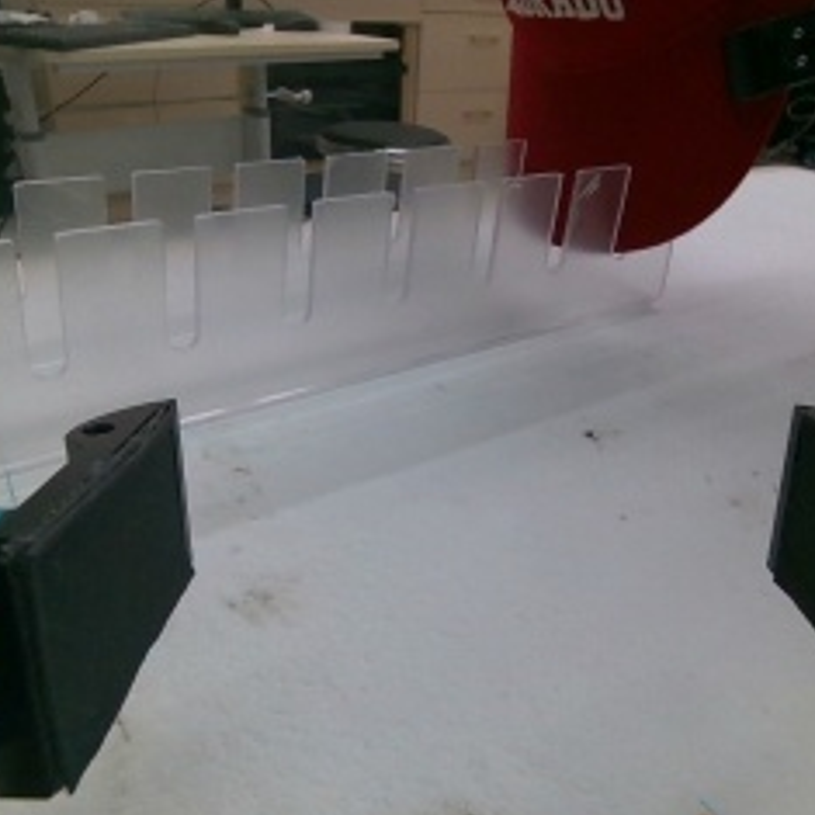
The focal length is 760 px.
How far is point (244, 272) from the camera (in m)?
0.231
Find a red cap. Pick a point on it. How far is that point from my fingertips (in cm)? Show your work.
Where the fingertips would meet: pixel (470, 458), depth ~ 11.4 cm
Red cap: pixel (619, 95), depth ~ 29.3 cm
Ahead = object depth - fingertip depth = 29.3 - 11.4 = 17.9 cm
Right of the fingertips ~ 7.4 cm
Down from the fingertips ~ -13.0 cm
Straight-line distance = sqrt(ahead**2 + right**2 + down**2) = sqrt(17.9**2 + 7.4**2 + (-13.0)**2) = 23.3 cm
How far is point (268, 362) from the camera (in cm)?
25.2
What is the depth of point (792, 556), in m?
0.096
